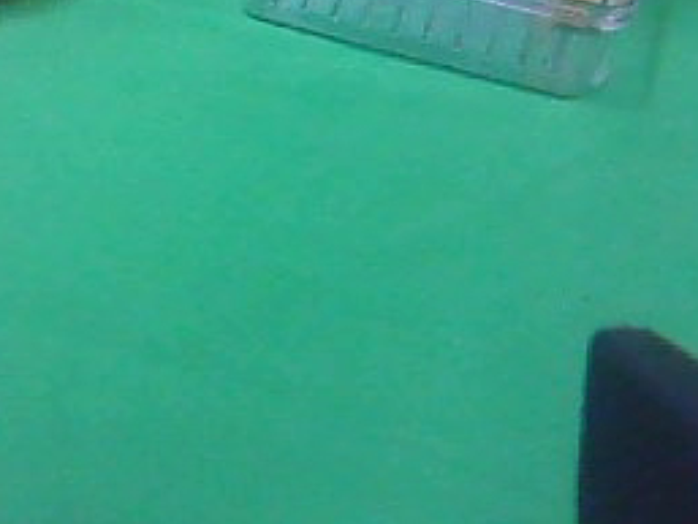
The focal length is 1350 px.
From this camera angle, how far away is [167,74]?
17.73 inches

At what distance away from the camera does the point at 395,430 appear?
0.390 m

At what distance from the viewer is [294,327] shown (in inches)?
15.92

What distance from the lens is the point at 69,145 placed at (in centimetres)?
43.1

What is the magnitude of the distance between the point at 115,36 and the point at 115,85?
22mm

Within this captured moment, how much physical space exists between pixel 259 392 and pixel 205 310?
3.0 centimetres

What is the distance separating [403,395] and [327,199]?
6.9cm

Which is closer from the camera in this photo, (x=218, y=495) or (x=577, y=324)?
(x=218, y=495)

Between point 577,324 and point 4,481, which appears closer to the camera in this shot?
point 4,481

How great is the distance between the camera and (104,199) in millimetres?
421

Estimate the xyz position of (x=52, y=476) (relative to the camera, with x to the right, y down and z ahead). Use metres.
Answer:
(-0.080, 0.058, 0.372)

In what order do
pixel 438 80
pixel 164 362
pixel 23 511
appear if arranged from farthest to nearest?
pixel 438 80, pixel 164 362, pixel 23 511

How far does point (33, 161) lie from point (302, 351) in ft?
0.350

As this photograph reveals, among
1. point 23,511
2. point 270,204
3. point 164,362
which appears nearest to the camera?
point 23,511

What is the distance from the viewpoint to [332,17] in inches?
17.84

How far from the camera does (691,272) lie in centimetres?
43.0

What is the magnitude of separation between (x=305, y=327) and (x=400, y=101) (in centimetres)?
9.3

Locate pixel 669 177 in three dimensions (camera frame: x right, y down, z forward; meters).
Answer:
(0.100, -0.028, 0.448)

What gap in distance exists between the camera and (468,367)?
404 mm

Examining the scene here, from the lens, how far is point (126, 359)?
392 mm

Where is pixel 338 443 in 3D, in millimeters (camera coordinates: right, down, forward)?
(-4, 49, 386)

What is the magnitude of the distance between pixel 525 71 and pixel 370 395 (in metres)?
0.127
